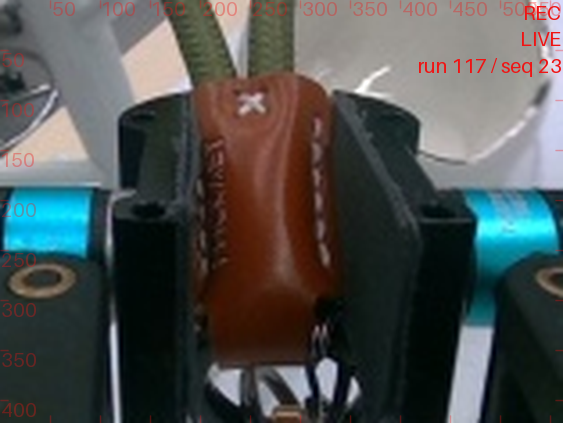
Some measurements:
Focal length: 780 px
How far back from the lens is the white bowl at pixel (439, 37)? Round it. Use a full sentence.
Measured from the camera, the white bowl at pixel (439, 37) is 0.38m away.
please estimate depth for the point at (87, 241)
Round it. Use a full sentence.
The z-distance from the camera to the point at (87, 241) is 0.09m.
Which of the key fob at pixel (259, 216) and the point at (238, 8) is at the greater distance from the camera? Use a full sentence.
Of the key fob at pixel (259, 216) and the point at (238, 8), the more distant from the viewpoint is the point at (238, 8).
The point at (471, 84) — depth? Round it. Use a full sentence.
Seen from the camera, the point at (471, 84) lies at a depth of 0.37m.
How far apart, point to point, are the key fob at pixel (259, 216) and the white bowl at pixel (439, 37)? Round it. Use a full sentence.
Going straight from the key fob at pixel (259, 216) to the white bowl at pixel (439, 37) covers 0.30m.
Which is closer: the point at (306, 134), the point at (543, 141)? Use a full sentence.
In this photo, of the point at (306, 134) and the point at (543, 141), the one closer to the camera is the point at (306, 134).
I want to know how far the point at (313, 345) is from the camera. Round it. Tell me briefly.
The camera is separated from the point at (313, 345) by 0.09m.
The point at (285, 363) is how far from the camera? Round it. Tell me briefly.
The scene depth at the point at (285, 363) is 0.09m.
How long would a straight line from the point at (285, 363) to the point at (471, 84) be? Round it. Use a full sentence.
The actual distance between the point at (285, 363) and the point at (471, 84) is close to 0.30m.
